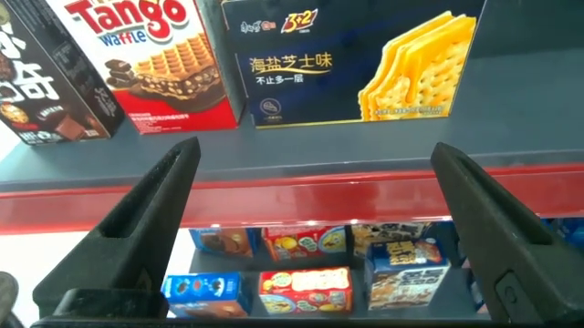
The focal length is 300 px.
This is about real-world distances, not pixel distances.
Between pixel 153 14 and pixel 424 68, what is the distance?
0.589ft

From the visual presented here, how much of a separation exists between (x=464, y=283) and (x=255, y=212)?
1.535 feet

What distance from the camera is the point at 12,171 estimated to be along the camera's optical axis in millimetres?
256

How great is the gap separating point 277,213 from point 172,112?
119 millimetres

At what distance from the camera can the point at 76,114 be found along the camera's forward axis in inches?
10.15

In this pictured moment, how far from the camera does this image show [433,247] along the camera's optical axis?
0.418m

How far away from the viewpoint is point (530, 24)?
309mm

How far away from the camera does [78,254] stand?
0.234 feet

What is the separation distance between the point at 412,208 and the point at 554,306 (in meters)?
0.151

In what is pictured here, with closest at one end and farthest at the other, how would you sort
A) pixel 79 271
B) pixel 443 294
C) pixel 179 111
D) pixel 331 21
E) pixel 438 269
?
pixel 79 271 → pixel 331 21 → pixel 179 111 → pixel 438 269 → pixel 443 294

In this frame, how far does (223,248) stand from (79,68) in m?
0.443

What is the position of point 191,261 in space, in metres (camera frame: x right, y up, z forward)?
(-0.213, -0.194, 0.614)

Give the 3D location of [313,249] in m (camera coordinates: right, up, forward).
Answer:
(0.038, -0.155, 0.571)

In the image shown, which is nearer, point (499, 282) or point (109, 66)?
point (499, 282)

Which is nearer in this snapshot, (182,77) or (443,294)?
(182,77)

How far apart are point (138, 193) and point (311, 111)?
0.557 ft

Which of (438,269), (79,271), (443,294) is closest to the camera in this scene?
(79,271)

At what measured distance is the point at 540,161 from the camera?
0.636 feet

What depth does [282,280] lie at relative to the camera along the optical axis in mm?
483

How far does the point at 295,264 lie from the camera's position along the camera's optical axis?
58.2 centimetres

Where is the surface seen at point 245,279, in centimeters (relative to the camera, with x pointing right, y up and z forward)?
(-9.3, -21.4, 57.2)

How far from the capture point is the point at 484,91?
0.247 meters

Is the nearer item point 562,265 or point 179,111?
point 562,265
